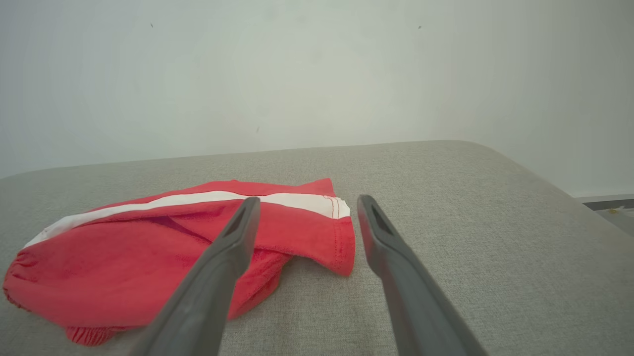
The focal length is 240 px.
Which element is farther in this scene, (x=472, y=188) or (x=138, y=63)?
(x=138, y=63)

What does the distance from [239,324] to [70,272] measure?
0.455 ft

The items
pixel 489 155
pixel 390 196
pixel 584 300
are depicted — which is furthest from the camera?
pixel 489 155

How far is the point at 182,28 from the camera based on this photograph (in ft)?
1.67

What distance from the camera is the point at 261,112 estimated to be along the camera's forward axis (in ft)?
1.98

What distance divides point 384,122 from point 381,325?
543 millimetres

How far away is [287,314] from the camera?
7.27 inches

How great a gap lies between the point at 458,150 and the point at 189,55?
0.60 metres

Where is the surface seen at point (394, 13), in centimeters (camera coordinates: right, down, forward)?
(16.2, -39.3, 50.5)

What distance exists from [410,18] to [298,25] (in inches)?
9.54

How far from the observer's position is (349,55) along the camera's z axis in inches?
21.45

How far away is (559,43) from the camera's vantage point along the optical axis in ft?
1.74

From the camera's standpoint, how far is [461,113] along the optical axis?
612 millimetres

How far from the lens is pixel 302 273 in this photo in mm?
212

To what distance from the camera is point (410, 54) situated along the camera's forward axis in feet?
1.79

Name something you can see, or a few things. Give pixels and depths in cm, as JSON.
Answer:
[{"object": "shorts", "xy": [173, 246], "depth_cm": 18.6}]

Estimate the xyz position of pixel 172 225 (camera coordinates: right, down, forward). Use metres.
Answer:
(-0.124, 0.024, 0.203)

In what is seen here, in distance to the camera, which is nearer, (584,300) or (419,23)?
(584,300)
